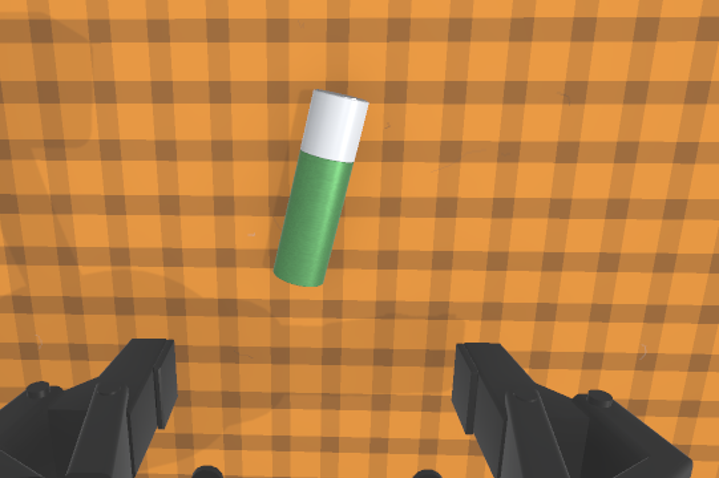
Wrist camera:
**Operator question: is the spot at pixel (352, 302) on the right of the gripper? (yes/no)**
yes

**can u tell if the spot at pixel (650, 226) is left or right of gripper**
right

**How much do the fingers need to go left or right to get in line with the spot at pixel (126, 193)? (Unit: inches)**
left: 2.1

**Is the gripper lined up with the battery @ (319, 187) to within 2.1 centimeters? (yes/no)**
no

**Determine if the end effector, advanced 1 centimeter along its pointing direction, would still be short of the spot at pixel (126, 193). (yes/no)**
yes

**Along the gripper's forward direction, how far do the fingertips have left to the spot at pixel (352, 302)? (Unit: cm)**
2.1

